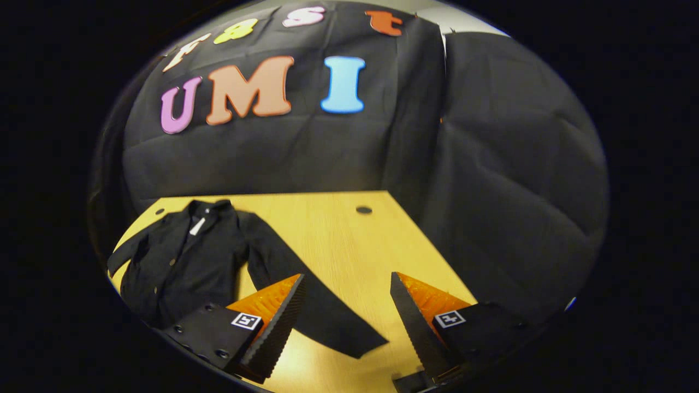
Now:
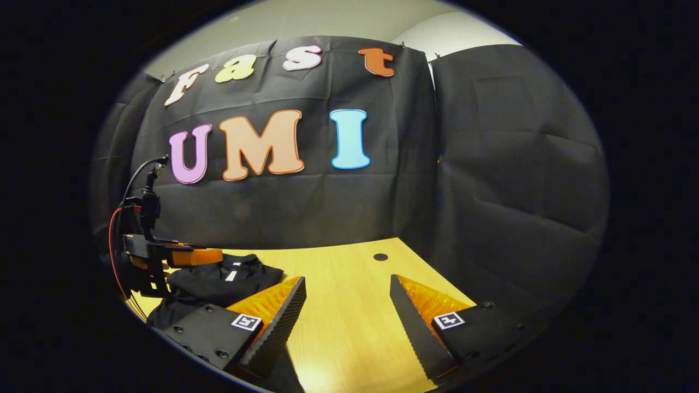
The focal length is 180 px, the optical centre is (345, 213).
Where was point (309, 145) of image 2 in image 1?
[299, 88]
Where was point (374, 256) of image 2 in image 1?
[357, 209]
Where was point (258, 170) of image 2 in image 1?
[242, 112]
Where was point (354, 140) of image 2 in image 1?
[348, 84]
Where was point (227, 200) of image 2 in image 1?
[209, 146]
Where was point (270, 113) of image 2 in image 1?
[261, 60]
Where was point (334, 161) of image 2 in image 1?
[324, 103]
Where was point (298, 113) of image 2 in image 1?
[290, 59]
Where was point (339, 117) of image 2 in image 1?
[335, 63]
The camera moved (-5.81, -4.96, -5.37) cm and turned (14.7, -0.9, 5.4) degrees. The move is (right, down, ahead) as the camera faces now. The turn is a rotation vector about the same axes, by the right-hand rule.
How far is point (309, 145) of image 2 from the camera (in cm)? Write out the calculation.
Match in image 1: (299, 88)
Lens distortion: too large to triangulate
Depth ≈ 63.9 cm
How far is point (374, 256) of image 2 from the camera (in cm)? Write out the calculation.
Match in image 1: (357, 209)
Lens distortion: too large to triangulate
Depth ≈ 61.9 cm
